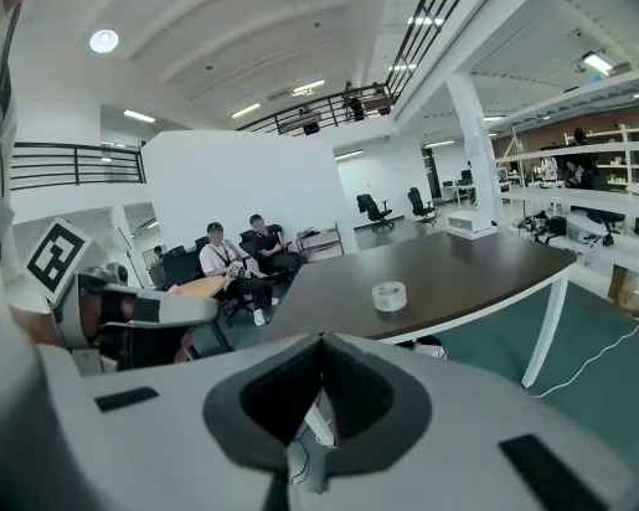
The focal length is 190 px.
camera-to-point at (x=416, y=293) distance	0.6 m
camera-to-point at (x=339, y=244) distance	3.2 m
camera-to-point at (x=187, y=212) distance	3.1 m
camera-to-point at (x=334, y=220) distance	3.2 m
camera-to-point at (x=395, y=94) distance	3.7 m
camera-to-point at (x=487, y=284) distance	0.5 m
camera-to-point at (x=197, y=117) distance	5.1 m
